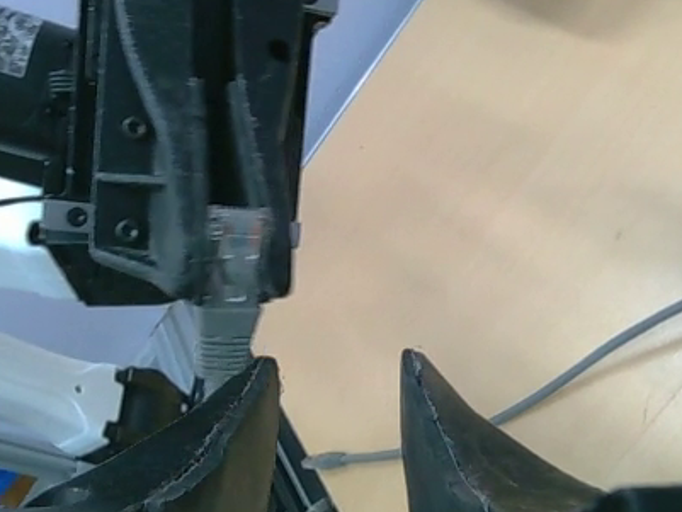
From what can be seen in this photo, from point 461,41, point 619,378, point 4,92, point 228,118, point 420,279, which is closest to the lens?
point 228,118

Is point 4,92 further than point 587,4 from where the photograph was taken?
No

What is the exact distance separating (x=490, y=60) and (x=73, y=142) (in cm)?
46.9

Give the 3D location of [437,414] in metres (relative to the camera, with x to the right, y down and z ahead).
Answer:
(0.015, 0.025, 0.103)

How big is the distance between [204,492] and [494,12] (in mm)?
633

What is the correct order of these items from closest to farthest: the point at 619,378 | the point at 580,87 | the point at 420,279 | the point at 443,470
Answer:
the point at 443,470, the point at 619,378, the point at 580,87, the point at 420,279

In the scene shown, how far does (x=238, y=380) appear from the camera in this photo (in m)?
0.12

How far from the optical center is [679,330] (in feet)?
1.23

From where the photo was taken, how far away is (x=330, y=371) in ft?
1.93

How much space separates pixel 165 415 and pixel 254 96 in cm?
44.7

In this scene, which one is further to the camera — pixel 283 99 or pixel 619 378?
pixel 619 378

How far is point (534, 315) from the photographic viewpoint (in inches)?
17.89

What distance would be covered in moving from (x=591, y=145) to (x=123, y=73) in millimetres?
373

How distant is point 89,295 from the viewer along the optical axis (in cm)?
35.0

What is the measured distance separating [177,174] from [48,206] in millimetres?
78

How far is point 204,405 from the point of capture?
0.11 metres

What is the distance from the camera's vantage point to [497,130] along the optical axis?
56.1 cm

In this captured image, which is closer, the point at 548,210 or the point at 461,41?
the point at 548,210

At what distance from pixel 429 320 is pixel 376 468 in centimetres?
12.0

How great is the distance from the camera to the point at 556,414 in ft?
1.35

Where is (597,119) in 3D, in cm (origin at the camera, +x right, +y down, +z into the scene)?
(18.7, -9.9, 48.7)

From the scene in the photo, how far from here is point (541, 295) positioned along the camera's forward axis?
1.502ft

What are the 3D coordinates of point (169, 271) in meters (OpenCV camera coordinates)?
(-0.037, 0.003, 0.148)
